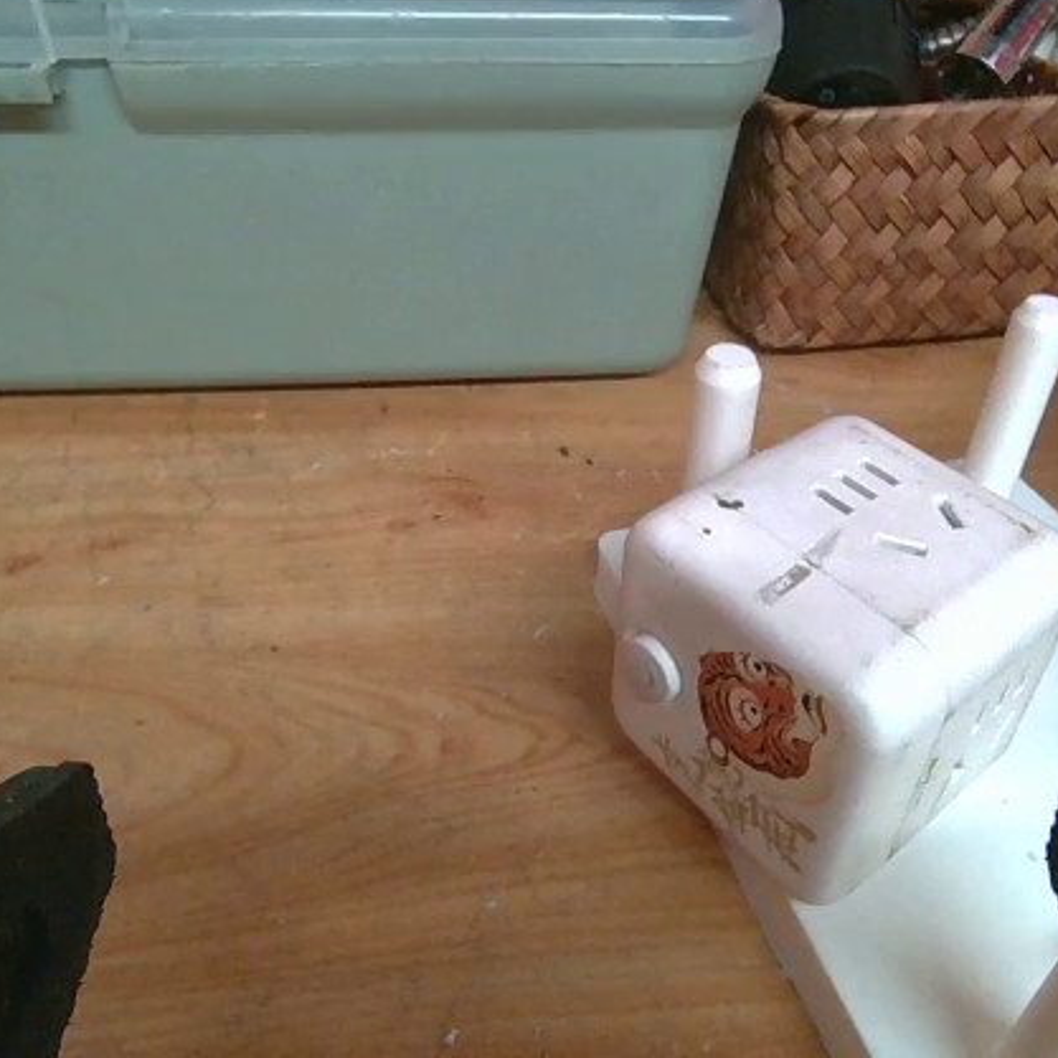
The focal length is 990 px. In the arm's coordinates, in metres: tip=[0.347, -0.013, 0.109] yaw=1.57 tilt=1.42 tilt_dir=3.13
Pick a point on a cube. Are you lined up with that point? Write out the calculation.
Cube: at (846, 666)
Going straight down, the gripper lands: below the image
Error right in the image: about 0.039 m
Error up in the image: about 0.040 m
Image right, in the arm's axes = (cos(yaw), sin(yaw)) = (cos(1.57), sin(1.57)) = (0.001, 1.000)
Image up, in the arm's axes = (-sin(yaw), cos(yaw)) = (-1.000, 0.001)
Move = error right * image right + error up * image up = 0.039 * (0.001, 1.000) + 0.040 * (-1.000, 0.001) = (-0.040, 0.039) m
New position = tip + move = (0.347, -0.013) + (-0.040, 0.039) = (0.307, 0.026) m
Length of the move = sqrt((-0.040)^2 + 0.039^2) = 0.056 m
Lined up (within 0.02 m)? 0.056 >= 0.02, so no
